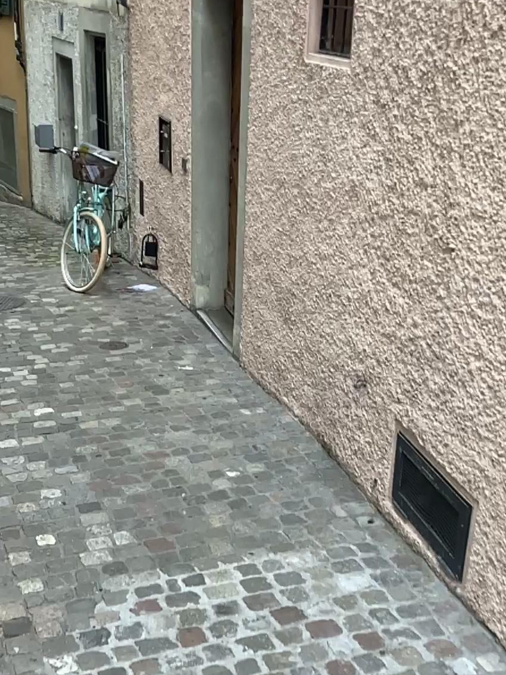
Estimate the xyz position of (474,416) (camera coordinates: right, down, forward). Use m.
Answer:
(0.67, 0.24, 2.86)

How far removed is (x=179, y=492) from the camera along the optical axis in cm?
379

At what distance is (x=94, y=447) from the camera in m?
4.26

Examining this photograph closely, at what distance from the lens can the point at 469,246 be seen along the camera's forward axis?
285 centimetres

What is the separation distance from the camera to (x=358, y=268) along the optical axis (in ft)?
12.3

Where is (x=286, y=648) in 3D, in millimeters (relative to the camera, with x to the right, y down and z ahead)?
(98, 911, 2720)

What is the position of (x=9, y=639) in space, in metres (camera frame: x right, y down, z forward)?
(-0.71, 0.88, 2.75)

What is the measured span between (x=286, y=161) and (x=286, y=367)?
982 millimetres

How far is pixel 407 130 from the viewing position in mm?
3238

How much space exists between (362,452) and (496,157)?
1.45 m

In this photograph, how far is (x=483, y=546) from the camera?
2.83 m

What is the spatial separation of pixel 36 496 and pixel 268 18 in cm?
242

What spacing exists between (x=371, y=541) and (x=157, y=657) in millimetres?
1015

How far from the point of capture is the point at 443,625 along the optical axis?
284cm

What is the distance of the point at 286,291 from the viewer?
4.62 meters

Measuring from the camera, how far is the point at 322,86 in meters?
4.02
